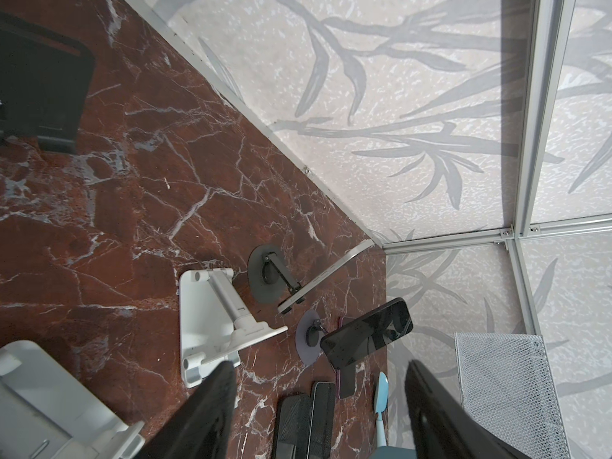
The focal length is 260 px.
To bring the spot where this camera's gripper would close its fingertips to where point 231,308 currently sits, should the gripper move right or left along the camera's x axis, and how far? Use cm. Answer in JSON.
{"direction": "left", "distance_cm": 8.2}

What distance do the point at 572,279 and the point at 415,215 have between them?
40.5cm

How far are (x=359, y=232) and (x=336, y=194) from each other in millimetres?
128

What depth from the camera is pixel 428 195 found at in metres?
0.63

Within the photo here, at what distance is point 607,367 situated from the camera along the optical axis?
20.76 inches

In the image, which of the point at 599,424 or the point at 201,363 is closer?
the point at 201,363

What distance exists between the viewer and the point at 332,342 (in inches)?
15.64

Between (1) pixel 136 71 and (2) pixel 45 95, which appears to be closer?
(2) pixel 45 95

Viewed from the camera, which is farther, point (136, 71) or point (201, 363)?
point (136, 71)

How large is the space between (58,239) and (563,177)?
803mm

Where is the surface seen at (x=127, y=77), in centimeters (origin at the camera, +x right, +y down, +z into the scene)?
(-18.3, -14.7, 27.6)

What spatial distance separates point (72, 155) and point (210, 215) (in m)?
0.14

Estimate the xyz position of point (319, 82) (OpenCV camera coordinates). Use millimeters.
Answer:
(21, -211, 392)

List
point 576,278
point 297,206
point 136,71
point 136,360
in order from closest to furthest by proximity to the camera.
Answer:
1. point 136,360
2. point 136,71
3. point 297,206
4. point 576,278

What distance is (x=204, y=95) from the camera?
13.80 inches

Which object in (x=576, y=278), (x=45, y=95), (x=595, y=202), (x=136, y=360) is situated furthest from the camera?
(x=576, y=278)

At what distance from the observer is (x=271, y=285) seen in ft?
1.31

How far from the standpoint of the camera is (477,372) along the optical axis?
0.63m

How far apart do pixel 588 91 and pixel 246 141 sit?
50.9cm

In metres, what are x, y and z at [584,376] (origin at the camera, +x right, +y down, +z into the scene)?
(0.630, 0.311, 0.543)

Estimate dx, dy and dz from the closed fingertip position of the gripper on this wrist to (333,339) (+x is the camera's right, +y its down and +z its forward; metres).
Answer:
(0.038, 0.108, 0.300)

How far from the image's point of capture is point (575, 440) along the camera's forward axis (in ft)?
1.72

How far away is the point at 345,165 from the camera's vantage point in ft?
1.83

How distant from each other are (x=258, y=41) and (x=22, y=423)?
1.320ft

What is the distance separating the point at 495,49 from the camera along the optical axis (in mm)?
319

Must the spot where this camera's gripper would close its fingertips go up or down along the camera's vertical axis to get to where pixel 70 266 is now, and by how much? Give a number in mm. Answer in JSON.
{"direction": "up", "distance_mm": 22}

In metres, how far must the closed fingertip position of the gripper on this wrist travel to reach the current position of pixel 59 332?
0.23
